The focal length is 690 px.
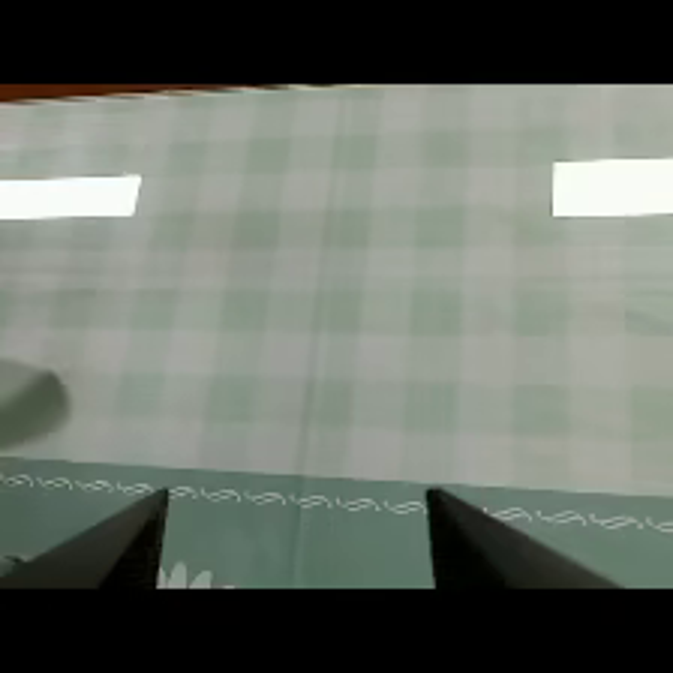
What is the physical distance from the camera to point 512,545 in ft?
0.503

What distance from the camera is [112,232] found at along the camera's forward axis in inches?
25.00

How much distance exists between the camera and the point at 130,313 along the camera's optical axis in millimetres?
601

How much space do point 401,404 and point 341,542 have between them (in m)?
0.113

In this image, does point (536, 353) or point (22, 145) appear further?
point (22, 145)

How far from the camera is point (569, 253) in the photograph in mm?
541

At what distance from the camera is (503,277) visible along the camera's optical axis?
544 millimetres

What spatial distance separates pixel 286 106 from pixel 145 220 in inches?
6.73

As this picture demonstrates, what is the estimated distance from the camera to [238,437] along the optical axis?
0.542m

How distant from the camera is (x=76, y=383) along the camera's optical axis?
23.11 inches

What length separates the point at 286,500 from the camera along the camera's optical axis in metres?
0.516

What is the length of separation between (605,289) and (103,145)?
1.564 feet

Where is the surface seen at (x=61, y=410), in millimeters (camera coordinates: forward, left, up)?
(580, 194, -31)

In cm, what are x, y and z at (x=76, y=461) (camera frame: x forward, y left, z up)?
(56.1, 17.6, -7.1)

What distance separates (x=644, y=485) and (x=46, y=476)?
44.9 centimetres

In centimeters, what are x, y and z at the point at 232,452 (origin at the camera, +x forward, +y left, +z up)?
(53.8, 4.6, -6.1)

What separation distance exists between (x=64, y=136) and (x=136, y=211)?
0.433 ft

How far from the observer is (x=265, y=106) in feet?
2.139

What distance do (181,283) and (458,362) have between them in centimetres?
24.5
